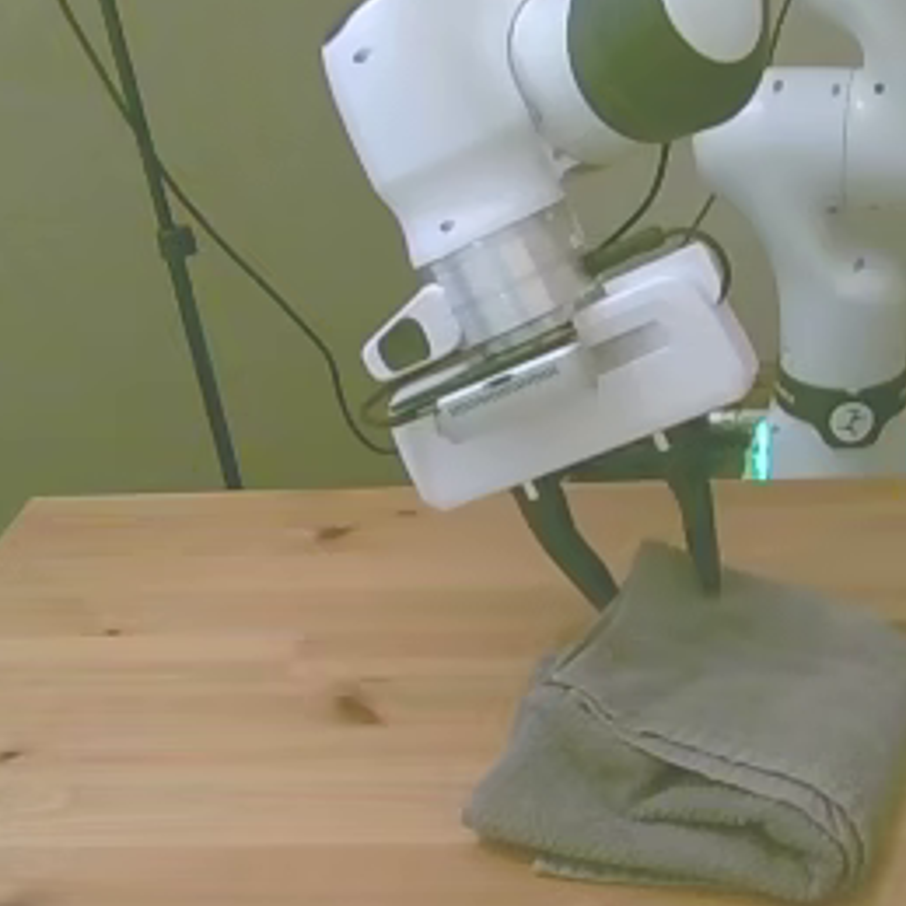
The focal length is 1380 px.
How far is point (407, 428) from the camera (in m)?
0.746
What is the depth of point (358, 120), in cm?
66.2
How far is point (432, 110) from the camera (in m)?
0.650
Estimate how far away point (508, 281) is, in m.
0.675
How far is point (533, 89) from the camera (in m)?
0.686
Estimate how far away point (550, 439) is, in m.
0.731
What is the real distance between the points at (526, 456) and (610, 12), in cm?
22.8
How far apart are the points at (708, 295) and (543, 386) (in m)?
0.100
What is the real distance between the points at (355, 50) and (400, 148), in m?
0.048
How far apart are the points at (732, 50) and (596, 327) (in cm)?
14.7
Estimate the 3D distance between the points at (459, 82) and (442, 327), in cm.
11.7
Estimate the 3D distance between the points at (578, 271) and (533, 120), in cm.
8.2
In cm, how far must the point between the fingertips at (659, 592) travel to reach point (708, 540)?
4.7
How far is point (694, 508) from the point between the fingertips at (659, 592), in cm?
6.3
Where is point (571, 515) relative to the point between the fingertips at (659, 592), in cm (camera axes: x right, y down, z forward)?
-4.9, -4.3, -0.2
